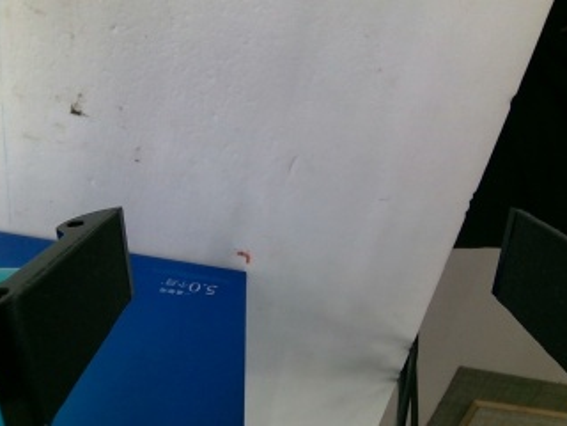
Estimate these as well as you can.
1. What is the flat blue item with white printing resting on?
It is resting on a white, slightly textured surface with a few marks and dents.
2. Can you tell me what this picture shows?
It shows a white, scuffed board-like surface with a flat blue item bearing white printing on it, seen between two black gripper fingers, with a dark area and a greenish-grey object off to the right.
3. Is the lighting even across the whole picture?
No, the pale surface is fairly well lit, while the upper right corner is almost completely black.
4. what is distance of the blue box at (170,355) to the camera
Tell me briefly.
About 7.2 inches from the camera.
5. Work out how far the point at (475,132) is from the camera's viewpoint. Answer in a sentence.
It's 9.8 inches away.
